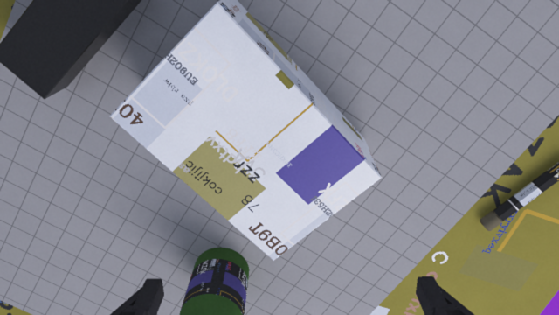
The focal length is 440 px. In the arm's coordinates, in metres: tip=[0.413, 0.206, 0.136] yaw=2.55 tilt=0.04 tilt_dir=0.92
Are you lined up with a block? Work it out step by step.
Block: pixel (59, 39)
Going straight down, the gripper lands at: (288, 175)
Gap right in the image ≈ -0.131 m
Gap up in the image ≈ 0.072 m
Image right, in the arm's axes = (cos(yaw), sin(yaw)) = (cos(2.55), sin(2.55)) = (-0.830, 0.558)
Image up, in the arm's axes = (-sin(yaw), cos(yaw)) = (-0.558, -0.830)
Move = gap right × image right + gap up × image up = -0.131 × (-0.830, 0.558) + 0.072 × (-0.558, -0.830) = (0.069, -0.133) m
New position = tip + move = (0.413, 0.206) + (0.069, -0.133) = (0.482, 0.073) m
Distance to move = √(0.069² + (-0.133)²) = 0.150 m
Lined up (within 0.02 m)? 0.150 ≥ 0.02, so no
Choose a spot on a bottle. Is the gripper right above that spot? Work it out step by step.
Bottle: pixel (217, 284)
Going straight down, the gripper lands at: (288, 175)
Gap right in the image ≈ -0.049 m
Gap up in the image ≈ -0.093 m
Image right, in the arm's axes = (cos(yaw), sin(yaw)) = (cos(2.55), sin(2.55)) = (-0.830, 0.558)
Image up, in the arm's axes = (-sin(yaw), cos(yaw)) = (-0.558, -0.830)
Move = gap right × image right + gap up × image up = -0.049 × (-0.830, 0.558) + (-0.093) × (-0.558, -0.830) = (0.093, 0.050) m
New position = tip + move = (0.413, 0.206) + (0.093, 0.050) = (0.506, 0.256) m
Distance to move = √(0.093² + 0.050²) = 0.106 m
Lined up (within 0.02 m)? 0.106 ≥ 0.02, so no
